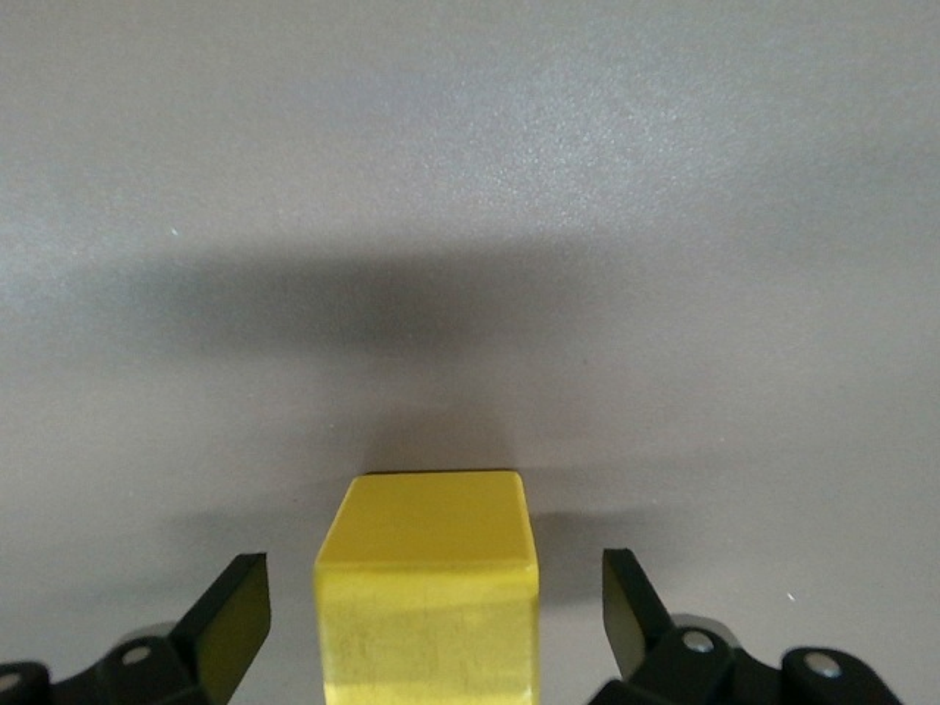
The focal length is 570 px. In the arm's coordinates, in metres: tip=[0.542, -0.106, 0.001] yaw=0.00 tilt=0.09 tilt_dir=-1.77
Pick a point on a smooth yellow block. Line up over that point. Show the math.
Smooth yellow block: pixel (426, 572)
Going straight down, the gripper lands at: (436, 561)
Offset right in the picture ≈ 0.001 m
Offset up in the picture ≈ 0.022 m
Picture right, in the arm's axes = (cos(yaw), sin(yaw)) = (cos(0.00), sin(0.00)) = (1.000, 0.000)
Picture up, in the arm's axes = (-sin(yaw), cos(yaw)) = (0.000, 1.000)
Move = offset right * picture right + offset up * picture up = 0.001 * (1.000, 0.000) + 0.022 * (0.000, 1.000) = (0.001, 0.022) m
Goal = tip + move = (0.542, -0.106) + (0.001, 0.022) = (0.543, -0.084) m
Distance to move = sqrt(0.001^2 + 0.022^2) = 0.022 m
Lined up already (within 0.02 m)? 0.022 >= 0.02, so no
